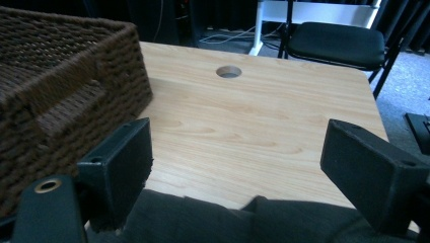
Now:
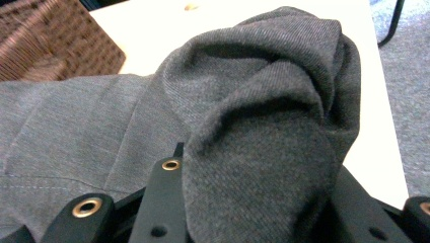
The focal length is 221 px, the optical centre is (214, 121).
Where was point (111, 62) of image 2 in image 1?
[140, 100]
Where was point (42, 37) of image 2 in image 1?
[99, 63]
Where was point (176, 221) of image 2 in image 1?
out of view
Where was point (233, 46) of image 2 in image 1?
moved
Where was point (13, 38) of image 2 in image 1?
[76, 58]
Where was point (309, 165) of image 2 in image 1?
out of view
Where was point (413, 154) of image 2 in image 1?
out of view
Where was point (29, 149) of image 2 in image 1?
hidden
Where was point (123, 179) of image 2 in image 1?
out of view
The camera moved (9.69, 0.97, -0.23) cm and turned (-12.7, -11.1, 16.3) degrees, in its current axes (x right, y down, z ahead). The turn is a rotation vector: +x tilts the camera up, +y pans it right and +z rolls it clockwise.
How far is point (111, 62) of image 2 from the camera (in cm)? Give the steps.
In image 1: (140, 100)
Lens distortion: small
Corrected for the turn = (140, 100) rotated by (12.7, 11.1, -16.3) degrees = (173, 67)
Parallax in x = 173 - 111 = 62 px
Pixels from centre = 173 - 214 = -41 px
Depth = (focal length * move right - pixels from centre * move ahead) / parallax = (221 * 9.69 - (-41) * (-0.23)) / 62 = (2141.49 - 9.43) / 62 = 2132.06 / 62 = 34.4 cm
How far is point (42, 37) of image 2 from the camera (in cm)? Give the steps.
In image 1: (99, 63)
Lens distortion: small
Corrected for the turn = (99, 63) rotated by (12.7, 11.1, -16.3) degrees = (125, 44)
Parallax in x = 125 - 42 = 83 px
Pixels from centre = 125 - 214 = -89 px
Depth = (focal length * move right - pixels from centre * move ahead) / parallax = (221 * 9.69 - (-89) * (-0.23)) / 83 = (2141.49 - 20.47) / 83 = 2121.02 / 83 = 25.6 cm
